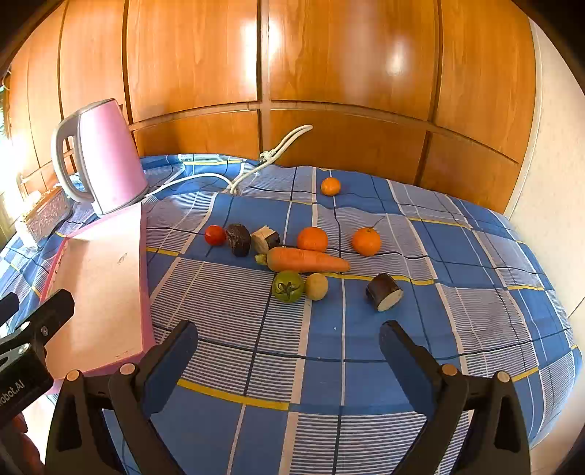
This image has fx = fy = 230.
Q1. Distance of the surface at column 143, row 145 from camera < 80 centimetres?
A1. yes

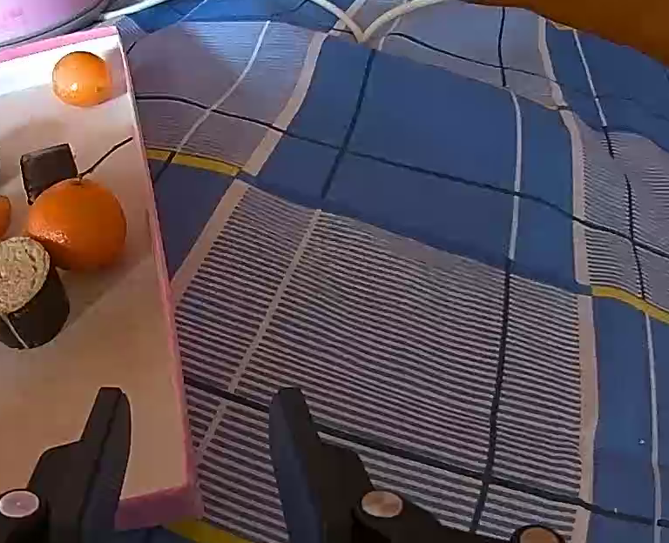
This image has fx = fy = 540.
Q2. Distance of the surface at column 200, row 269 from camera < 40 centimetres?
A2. yes

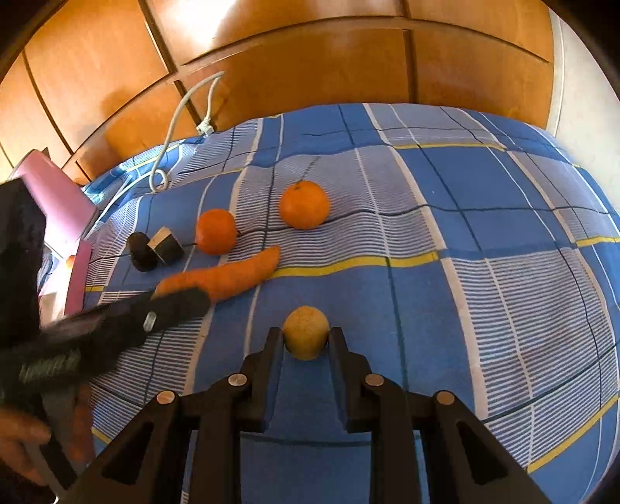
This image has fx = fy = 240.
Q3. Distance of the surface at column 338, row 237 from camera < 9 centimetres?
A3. no

